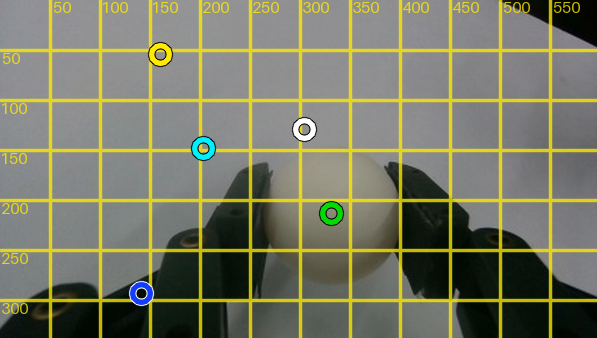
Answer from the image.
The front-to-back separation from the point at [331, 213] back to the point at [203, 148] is 8.4 centimetres.
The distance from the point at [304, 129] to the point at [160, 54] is 9.7 centimetres.
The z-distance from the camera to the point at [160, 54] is 17.9 centimetres.
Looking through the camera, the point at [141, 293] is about 6.5 centimetres away.
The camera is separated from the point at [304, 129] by 16.9 centimetres.
